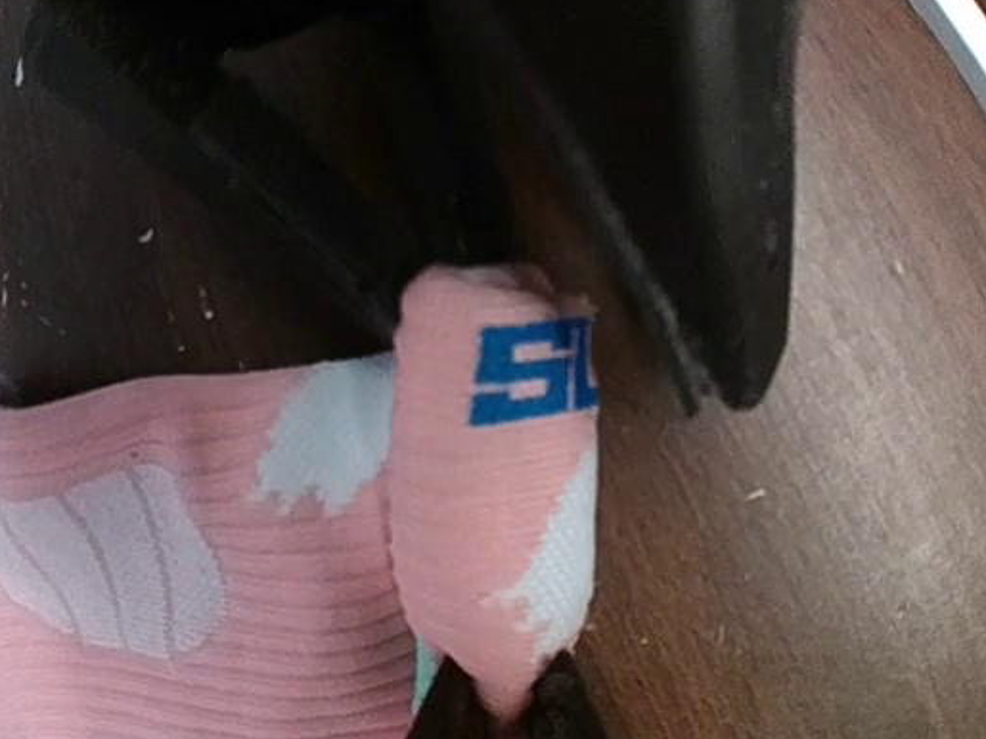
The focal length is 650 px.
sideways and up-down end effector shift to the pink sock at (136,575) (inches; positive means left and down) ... 2.8, -0.1
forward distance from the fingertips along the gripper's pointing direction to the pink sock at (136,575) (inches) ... 0.6
